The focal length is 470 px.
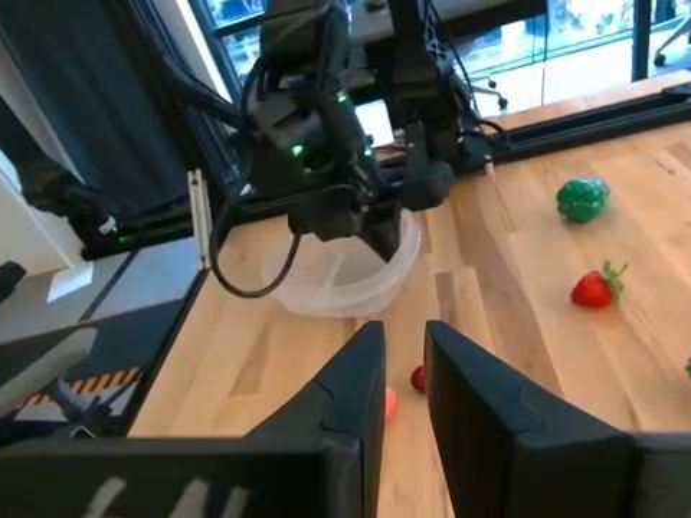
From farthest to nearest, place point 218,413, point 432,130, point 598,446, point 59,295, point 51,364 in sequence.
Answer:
1. point 59,295
2. point 51,364
3. point 432,130
4. point 218,413
5. point 598,446

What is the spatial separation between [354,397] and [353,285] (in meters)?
0.432

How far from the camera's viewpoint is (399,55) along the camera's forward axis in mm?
566

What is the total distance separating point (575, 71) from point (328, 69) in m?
3.485

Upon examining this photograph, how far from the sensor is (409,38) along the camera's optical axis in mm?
553

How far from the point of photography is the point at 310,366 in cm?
46.6

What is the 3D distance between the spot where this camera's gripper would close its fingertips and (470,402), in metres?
0.037

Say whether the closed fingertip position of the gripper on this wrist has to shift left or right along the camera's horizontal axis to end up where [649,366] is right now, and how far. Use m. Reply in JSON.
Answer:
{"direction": "right", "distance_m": 0.223}

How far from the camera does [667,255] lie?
1.454 feet

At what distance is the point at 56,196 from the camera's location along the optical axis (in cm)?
71.8

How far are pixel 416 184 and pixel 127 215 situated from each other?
2.076 feet

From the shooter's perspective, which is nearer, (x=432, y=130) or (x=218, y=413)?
(x=218, y=413)

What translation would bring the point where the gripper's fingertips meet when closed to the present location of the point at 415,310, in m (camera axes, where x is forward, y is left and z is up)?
(0.379, -0.058, -0.034)

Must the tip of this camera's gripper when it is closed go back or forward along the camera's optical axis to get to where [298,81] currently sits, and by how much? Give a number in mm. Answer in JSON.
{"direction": "forward", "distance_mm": 270}

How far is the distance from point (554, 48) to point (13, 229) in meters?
3.870

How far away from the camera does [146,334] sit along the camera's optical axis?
2039 mm

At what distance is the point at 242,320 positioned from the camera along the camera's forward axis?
56.4 cm

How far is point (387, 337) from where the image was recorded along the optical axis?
46.5 cm

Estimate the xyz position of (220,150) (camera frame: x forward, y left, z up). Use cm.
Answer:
(72.9, 19.0, 16.7)

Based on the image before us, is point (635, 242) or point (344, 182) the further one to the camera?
point (635, 242)

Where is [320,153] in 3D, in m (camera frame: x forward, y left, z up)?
(0.383, 0.020, 0.086)

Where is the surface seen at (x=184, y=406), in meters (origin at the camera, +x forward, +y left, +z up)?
(0.472, 0.159, -0.147)

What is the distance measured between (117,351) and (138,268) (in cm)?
86.4

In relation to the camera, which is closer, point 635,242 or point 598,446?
point 598,446

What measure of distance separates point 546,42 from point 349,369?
12.802ft

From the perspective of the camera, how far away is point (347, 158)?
38.9 centimetres

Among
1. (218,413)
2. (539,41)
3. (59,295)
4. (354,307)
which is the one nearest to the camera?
(218,413)
